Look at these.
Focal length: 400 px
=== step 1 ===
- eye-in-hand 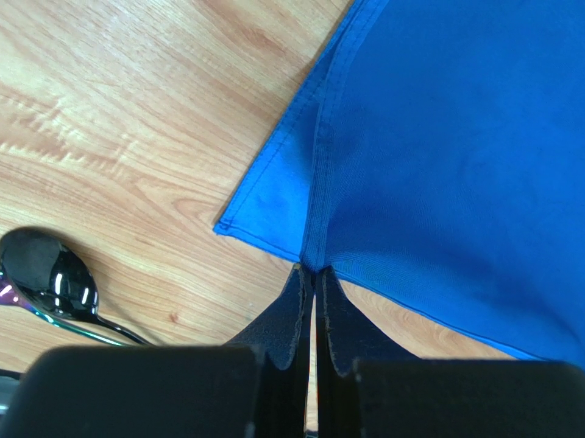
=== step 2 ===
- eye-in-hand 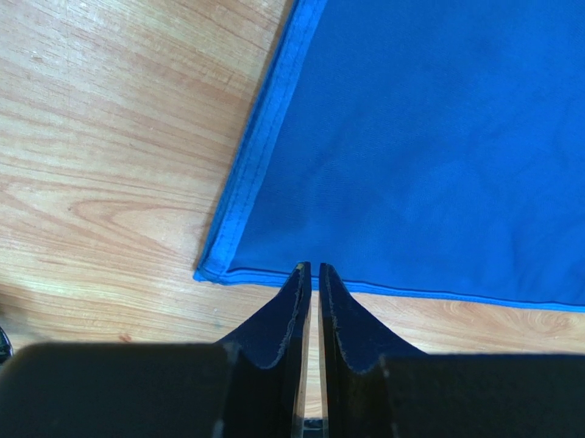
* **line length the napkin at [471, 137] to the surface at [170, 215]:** 13 cm.
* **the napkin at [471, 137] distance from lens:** 16 cm.
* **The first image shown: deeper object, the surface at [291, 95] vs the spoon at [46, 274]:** The spoon at [46, 274].
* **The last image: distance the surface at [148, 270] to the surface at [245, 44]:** 10 cm.
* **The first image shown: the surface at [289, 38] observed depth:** 15 cm.
